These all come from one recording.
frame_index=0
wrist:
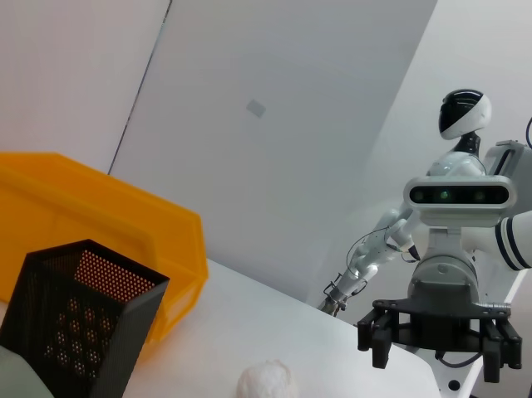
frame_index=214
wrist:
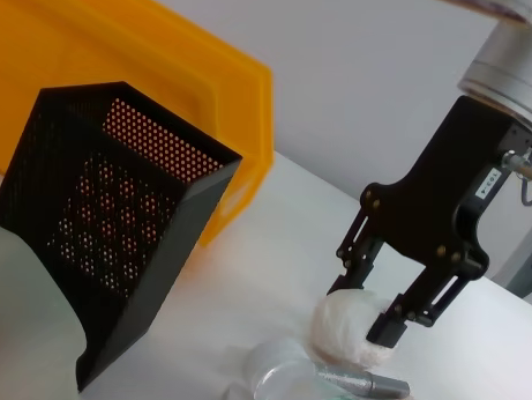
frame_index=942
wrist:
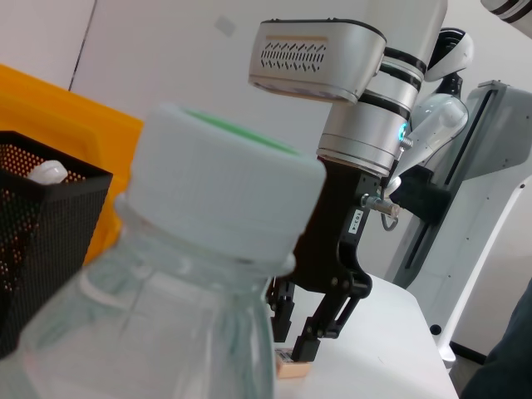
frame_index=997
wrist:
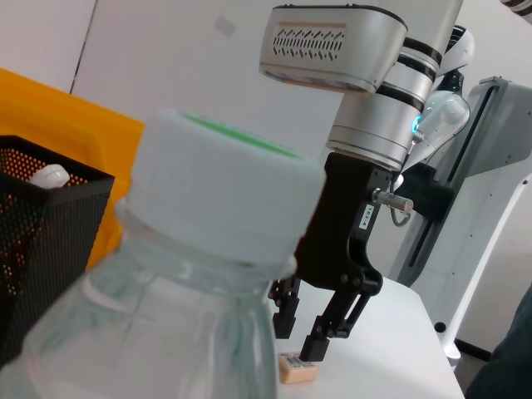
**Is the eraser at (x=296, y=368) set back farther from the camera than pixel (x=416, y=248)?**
No

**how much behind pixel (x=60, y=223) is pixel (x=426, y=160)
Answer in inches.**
67.7 inches

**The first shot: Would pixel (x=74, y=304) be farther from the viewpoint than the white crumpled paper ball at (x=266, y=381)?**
No

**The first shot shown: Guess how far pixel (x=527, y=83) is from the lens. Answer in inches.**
100.7 inches

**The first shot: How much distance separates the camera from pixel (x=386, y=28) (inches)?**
31.7 inches

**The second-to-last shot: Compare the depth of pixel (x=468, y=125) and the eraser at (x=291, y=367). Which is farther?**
Pixel (x=468, y=125)

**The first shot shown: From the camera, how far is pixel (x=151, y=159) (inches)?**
35.0 inches

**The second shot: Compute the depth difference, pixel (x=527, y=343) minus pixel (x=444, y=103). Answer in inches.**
-6.3 inches

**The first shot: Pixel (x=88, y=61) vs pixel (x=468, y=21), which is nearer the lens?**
Pixel (x=88, y=61)

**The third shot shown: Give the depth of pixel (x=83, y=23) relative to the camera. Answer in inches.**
30.4 inches

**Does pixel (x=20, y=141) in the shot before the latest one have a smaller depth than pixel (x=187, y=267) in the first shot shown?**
Yes

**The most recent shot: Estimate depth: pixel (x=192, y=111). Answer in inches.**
31.8 inches

